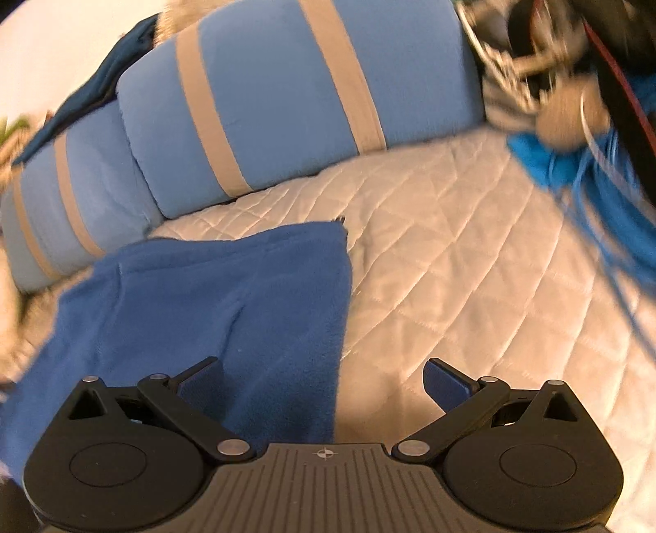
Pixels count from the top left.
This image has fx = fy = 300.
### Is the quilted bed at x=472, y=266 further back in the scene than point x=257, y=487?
yes

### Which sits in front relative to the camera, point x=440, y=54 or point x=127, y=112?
point x=440, y=54

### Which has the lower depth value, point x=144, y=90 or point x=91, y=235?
point x=144, y=90

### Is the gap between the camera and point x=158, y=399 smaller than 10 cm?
yes

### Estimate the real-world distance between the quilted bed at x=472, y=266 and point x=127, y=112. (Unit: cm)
53.5 cm

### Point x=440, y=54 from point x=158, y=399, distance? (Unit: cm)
44.0 cm

